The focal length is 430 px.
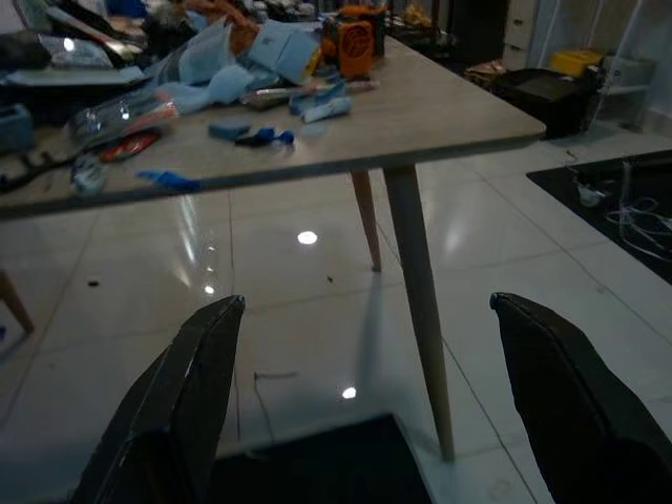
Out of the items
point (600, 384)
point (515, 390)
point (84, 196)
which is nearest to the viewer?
point (600, 384)

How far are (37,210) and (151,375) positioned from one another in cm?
43.2

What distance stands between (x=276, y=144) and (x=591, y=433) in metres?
0.474

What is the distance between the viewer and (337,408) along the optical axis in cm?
97.3

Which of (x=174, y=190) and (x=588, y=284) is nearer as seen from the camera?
(x=174, y=190)

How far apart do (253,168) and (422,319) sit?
38.1 centimetres

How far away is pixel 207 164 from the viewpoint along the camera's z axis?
468 mm

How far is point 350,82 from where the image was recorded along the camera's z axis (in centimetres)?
67.0

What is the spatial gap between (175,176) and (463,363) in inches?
34.06

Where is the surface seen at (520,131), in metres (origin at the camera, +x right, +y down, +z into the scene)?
(0.214, -0.132, 0.496)

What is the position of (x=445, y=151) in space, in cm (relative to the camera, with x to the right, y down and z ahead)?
(12.4, -10.6, 48.4)

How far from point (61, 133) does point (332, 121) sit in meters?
0.339

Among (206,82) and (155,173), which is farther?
(206,82)

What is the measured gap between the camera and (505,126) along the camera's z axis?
513mm

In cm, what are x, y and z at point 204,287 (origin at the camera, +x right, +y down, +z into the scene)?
(-41.0, 13.1, 132.9)

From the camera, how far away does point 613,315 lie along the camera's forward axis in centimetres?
116.7

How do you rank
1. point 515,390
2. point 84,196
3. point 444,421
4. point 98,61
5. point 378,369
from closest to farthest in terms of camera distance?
1. point 515,390
2. point 84,196
3. point 98,61
4. point 444,421
5. point 378,369

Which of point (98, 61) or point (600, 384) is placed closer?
point (600, 384)

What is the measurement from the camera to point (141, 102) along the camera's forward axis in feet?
1.798

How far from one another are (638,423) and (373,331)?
1.112m

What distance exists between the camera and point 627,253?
1.364 m

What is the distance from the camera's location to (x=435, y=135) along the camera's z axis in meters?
0.506

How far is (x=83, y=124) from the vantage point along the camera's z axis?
0.517 meters
